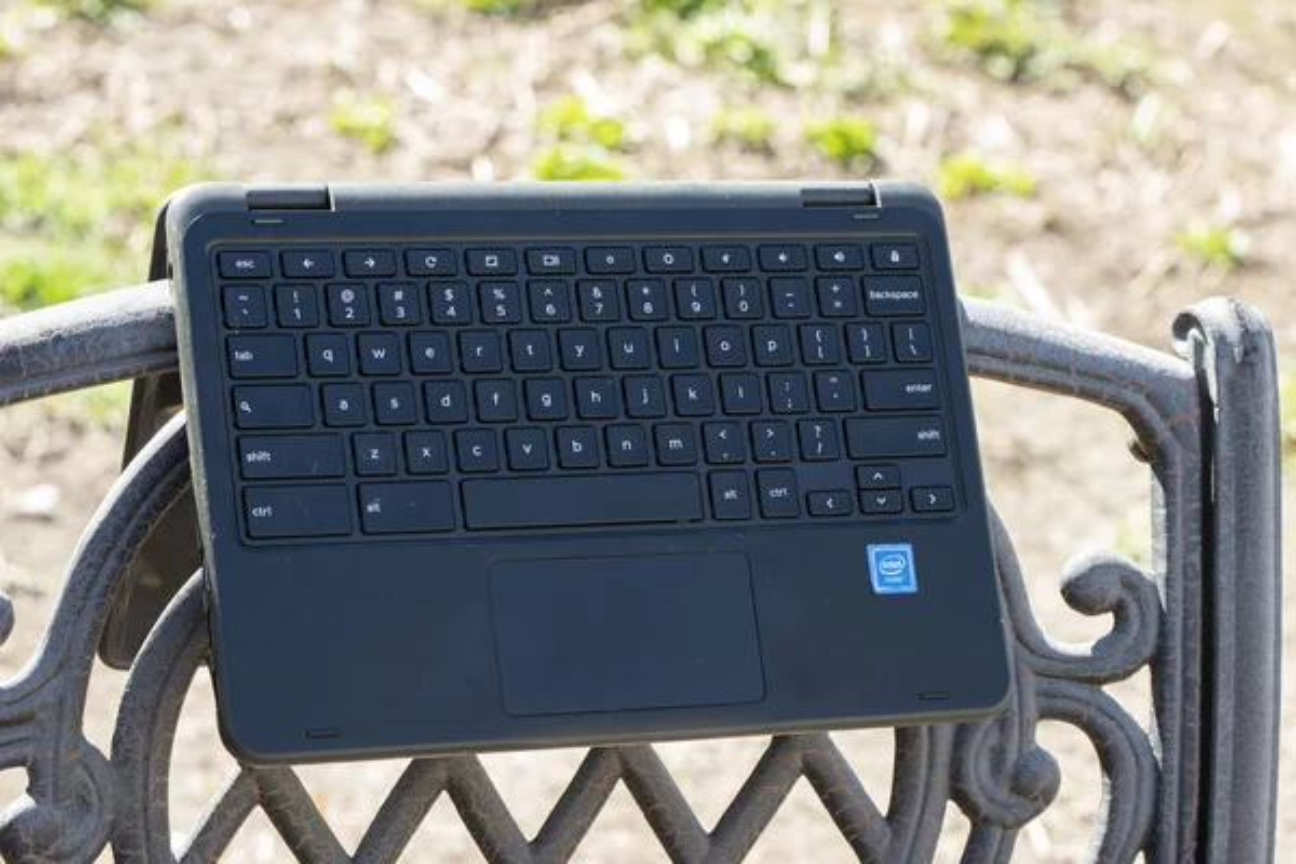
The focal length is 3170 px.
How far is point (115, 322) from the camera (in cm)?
118.9
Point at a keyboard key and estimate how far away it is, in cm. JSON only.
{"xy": [582, 500], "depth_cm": 118.4}
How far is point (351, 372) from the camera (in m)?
1.173
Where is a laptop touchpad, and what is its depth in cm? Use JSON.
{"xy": [625, 633], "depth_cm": 118.0}
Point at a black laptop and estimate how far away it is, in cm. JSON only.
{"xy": [582, 467], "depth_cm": 118.8}
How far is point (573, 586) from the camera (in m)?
1.178
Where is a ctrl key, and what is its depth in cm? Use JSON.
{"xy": [297, 510], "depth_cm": 115.4}
